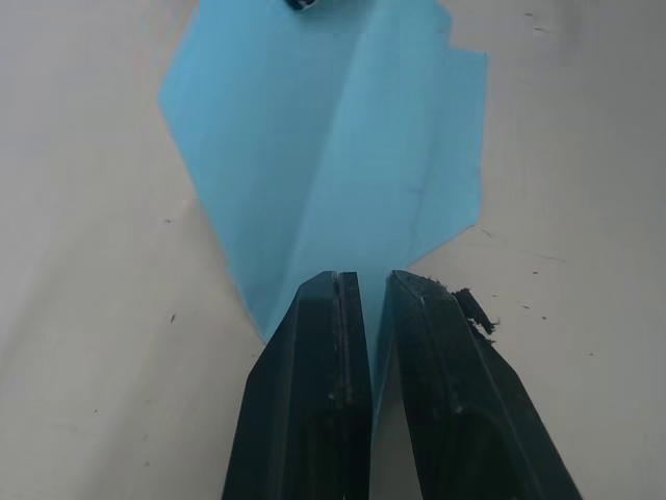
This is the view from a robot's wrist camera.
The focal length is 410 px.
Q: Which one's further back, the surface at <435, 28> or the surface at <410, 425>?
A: surface at <435, 28>
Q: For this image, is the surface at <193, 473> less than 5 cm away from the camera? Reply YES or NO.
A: NO.
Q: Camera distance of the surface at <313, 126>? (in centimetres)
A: 12.2
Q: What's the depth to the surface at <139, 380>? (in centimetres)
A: 10.3
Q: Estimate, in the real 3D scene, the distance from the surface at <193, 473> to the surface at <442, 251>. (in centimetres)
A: 8.2
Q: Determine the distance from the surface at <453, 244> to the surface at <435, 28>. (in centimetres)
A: 8.2
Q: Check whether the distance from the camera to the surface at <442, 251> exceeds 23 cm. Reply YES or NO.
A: NO.
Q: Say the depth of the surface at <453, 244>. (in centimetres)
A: 11.1
